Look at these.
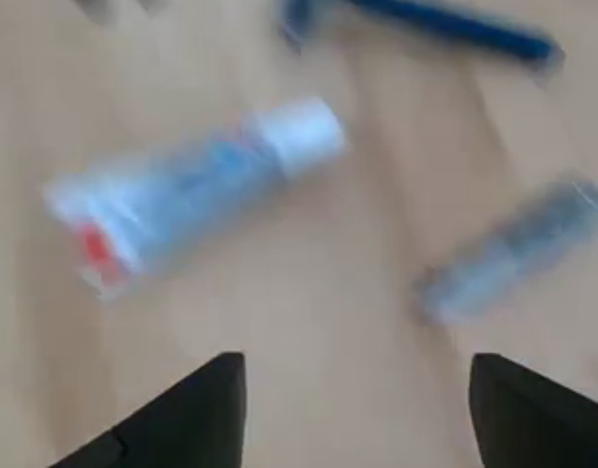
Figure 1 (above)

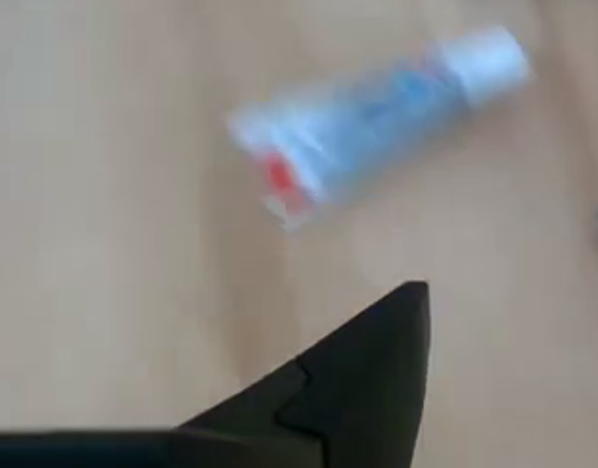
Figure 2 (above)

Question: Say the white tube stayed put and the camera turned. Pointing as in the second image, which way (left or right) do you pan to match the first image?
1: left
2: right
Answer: 2

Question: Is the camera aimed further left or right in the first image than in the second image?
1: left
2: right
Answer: 2

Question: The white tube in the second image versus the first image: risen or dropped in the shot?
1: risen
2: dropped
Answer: 1

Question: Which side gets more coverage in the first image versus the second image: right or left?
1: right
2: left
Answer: 1

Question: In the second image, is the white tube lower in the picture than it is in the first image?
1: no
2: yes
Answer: 1

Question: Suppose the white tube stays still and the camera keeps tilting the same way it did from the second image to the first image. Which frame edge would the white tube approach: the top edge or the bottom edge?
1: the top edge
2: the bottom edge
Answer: 2

